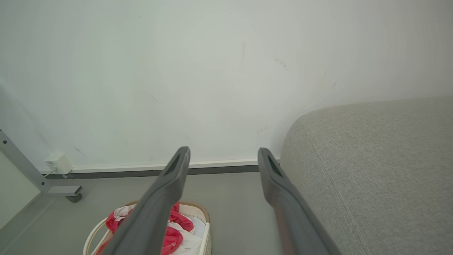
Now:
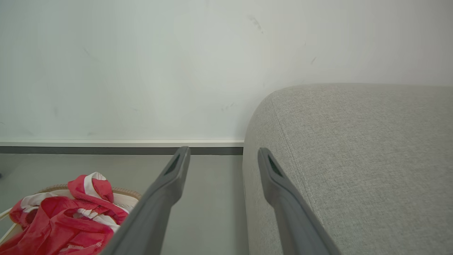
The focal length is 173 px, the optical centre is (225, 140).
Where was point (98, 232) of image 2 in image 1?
[171, 235]
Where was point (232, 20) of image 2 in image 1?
[263, 64]
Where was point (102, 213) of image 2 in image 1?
[172, 220]
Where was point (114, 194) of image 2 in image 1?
[180, 205]
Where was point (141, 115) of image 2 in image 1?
[191, 142]
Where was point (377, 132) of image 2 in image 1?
[388, 143]
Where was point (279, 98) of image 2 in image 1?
[308, 121]
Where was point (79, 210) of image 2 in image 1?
hidden
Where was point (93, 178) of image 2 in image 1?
hidden
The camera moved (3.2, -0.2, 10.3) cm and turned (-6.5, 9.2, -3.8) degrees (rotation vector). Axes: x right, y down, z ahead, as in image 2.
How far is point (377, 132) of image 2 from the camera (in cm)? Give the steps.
Match in image 1: (388, 143)
Lens distortion: too large to triangulate
Estimated depth ≈ 20.4 cm
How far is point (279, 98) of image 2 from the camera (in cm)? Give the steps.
Match in image 1: (308, 121)
Lens distortion: small
Corrected for the turn = (308, 121) rotated by (6.5, -9.2, 3.8) degrees = (279, 107)
Disparity in y = 107 - 98 = 9 px, too small to triangulate
Estimated depth ≈ 32.9 cm
